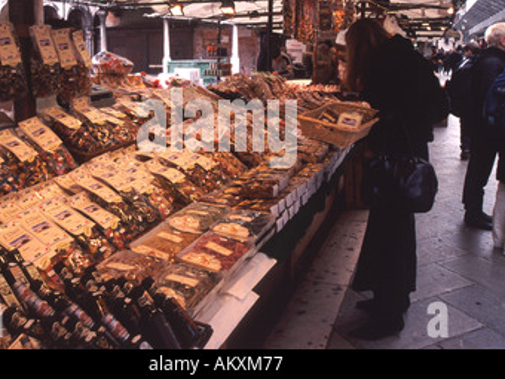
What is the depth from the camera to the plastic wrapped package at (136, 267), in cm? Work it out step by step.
Edges: (98, 264), (164, 272)
True span parallel to the image plane ≈ 28.0 cm
Span in pixels = √((164 − 98)² + (272 − 264)²) = 66 px
Focal length ≈ 440 px
Depth = focal length × true span ÷ span in pixels = 440 × 28.0 ÷ 66 = 186.7 cm
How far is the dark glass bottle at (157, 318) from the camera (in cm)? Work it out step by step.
Edges: (144, 290), (177, 348)
True span parallel to the image plane ≈ 21.4 cm
Span in pixels = √((177 − 144)² + (348 − 290)²) = 67 px
Depth = focal length × true span ÷ span in pixels = 440 × 21.4 ÷ 67 = 140.5 cm
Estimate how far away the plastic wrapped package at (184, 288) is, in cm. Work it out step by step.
Edges: (167, 266), (206, 297)
True span parallel to the image plane ≈ 19.8 cm
Span in pixels = √((206 − 167)² + (297 − 266)²) = 50 px
Depth = focal length × true span ÷ span in pixels = 440 × 19.8 ÷ 50 = 174.2 cm
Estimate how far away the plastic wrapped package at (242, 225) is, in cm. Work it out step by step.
Edges: (210, 230), (274, 219)
True span parallel to the image plane ≈ 33.5 cm
Span in pixels = √((274 − 210)² + (230 − 219)²) = 65 px
Depth = focal length × true span ÷ span in pixels = 440 × 33.5 ÷ 65 = 226.8 cm
